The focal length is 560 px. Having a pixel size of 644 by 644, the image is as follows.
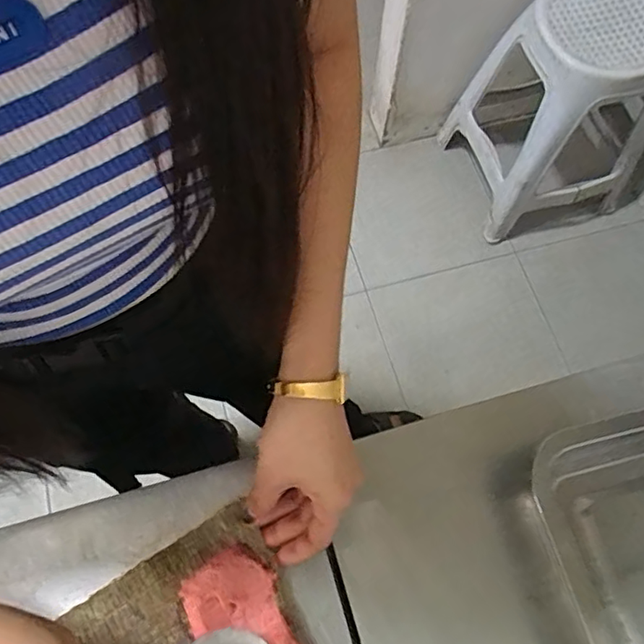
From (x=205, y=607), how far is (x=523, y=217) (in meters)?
1.309

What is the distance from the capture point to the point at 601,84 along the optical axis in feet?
3.347

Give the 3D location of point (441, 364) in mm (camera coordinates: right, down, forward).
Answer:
(276, 99, 1287)

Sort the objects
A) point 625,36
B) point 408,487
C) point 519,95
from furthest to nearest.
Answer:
point 519,95
point 625,36
point 408,487

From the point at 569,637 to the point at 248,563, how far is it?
242mm

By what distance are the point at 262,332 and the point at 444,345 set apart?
0.562 meters

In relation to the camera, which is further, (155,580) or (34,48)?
(155,580)

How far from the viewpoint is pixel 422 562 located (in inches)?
16.25

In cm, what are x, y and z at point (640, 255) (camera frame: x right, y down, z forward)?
(80.1, -16.7, 141.0)

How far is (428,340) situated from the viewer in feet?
4.306

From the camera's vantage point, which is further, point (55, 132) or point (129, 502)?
point (129, 502)

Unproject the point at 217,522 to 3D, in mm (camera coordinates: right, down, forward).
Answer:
(-74, 144, 396)

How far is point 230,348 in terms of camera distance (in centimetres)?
91.1

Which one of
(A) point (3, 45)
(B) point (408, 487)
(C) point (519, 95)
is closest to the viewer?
(A) point (3, 45)

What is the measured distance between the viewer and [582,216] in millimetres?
1444

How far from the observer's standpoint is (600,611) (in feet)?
1.295

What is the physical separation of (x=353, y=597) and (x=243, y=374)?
0.551 metres

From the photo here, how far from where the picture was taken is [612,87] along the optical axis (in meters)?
1.014

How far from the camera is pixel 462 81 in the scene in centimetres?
136.4

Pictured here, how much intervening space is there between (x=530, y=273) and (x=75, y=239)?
1.315m

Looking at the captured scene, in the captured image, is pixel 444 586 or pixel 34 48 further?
pixel 444 586

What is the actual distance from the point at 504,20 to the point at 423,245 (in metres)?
0.519

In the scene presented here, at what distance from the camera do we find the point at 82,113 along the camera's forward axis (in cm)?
17.4
